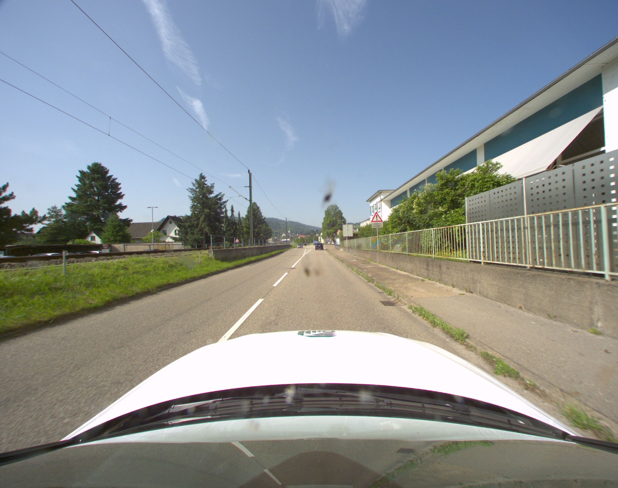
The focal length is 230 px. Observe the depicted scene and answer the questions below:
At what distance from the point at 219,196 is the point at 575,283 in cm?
6039

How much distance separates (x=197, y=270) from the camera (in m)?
11.3

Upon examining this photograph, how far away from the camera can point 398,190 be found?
1017 inches

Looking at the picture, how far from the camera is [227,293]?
7.46 m

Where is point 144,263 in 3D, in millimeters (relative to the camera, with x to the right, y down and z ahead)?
(-7029, 862, 9639)

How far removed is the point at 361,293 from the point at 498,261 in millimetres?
3535

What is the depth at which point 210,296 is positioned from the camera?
707cm

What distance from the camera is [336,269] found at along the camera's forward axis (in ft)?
45.6

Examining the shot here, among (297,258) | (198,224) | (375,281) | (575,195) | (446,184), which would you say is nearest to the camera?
(575,195)

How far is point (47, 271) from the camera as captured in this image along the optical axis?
19.8 feet

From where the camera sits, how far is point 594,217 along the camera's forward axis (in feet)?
12.1

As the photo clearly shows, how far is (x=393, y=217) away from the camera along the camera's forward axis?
47.5 ft

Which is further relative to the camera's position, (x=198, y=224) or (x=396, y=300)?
(x=198, y=224)

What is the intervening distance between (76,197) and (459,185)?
278ft

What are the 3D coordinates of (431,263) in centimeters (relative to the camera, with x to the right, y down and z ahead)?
(426, 75, 836)

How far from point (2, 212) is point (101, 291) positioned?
21780 millimetres

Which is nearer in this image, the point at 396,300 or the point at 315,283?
the point at 396,300

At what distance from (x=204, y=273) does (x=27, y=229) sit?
2037 centimetres

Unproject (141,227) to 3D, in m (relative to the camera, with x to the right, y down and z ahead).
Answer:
(-46.25, -3.91, 62.42)

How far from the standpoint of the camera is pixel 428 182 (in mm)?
11564

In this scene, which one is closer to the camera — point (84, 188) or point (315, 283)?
point (315, 283)

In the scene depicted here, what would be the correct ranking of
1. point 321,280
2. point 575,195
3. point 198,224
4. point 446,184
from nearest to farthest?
1. point 575,195
2. point 321,280
3. point 446,184
4. point 198,224

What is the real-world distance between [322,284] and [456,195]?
7570mm
